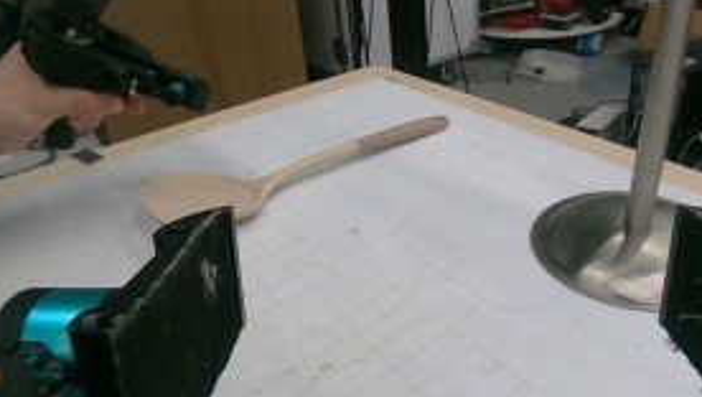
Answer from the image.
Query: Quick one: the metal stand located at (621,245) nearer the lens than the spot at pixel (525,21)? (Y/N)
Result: Y
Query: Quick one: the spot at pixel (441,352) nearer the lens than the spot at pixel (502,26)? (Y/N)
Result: Y
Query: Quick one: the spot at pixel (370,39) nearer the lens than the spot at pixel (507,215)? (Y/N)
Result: N
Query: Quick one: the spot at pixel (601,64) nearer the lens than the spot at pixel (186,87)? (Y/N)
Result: N
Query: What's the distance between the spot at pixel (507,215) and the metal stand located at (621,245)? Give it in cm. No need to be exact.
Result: 10
